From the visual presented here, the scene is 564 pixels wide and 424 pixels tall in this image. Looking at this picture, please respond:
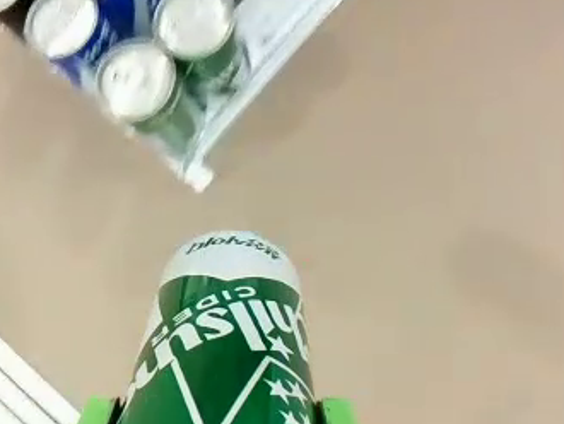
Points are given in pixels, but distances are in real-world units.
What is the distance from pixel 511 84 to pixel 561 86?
0.163 ft

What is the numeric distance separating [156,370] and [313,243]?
38.3 cm

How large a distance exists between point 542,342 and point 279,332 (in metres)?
0.424

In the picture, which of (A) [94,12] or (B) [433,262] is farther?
(B) [433,262]

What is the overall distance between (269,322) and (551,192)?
1.423ft

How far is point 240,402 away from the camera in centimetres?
11.1

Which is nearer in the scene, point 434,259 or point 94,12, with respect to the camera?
point 94,12

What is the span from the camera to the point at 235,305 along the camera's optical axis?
0.146 metres

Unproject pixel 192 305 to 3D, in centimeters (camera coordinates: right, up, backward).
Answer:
(-2.2, -2.3, -14.8)

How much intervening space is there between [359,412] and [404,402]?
3.8 centimetres

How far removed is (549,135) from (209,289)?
0.445m

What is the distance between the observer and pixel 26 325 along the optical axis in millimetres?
503

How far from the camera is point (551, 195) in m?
0.503

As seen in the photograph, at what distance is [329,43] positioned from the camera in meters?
0.520

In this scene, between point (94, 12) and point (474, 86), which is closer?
point (94, 12)

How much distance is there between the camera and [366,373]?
493 mm

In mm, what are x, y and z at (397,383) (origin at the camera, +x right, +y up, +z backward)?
(98, -140, -492)

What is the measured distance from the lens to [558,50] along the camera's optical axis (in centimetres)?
51.7

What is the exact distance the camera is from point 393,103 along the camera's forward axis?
1.686 ft

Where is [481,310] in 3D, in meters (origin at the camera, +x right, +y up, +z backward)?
(0.168, -0.079, -0.495)

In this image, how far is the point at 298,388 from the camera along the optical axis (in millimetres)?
127
